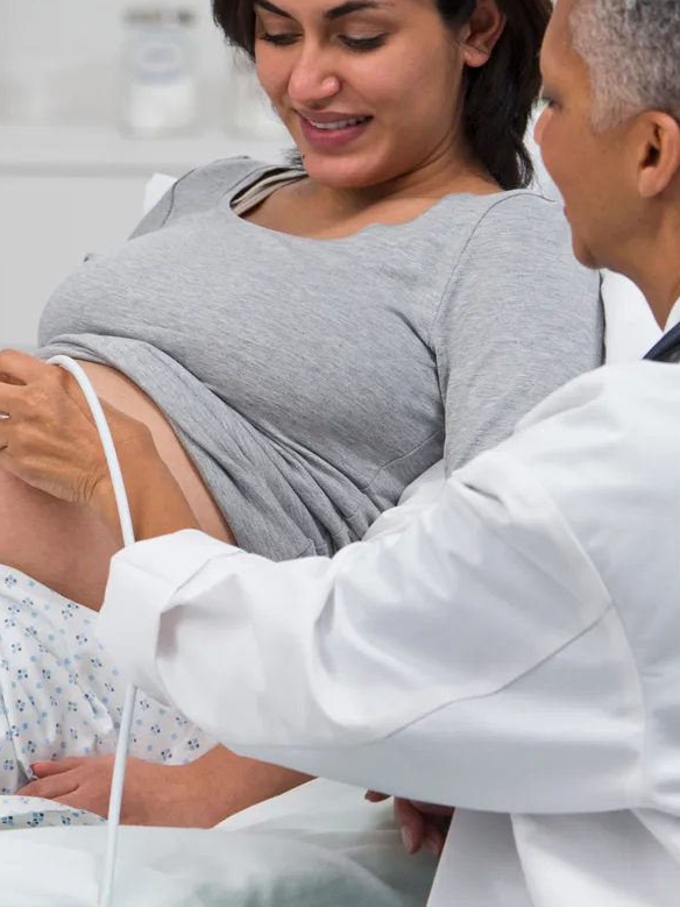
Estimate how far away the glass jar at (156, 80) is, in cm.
399.6
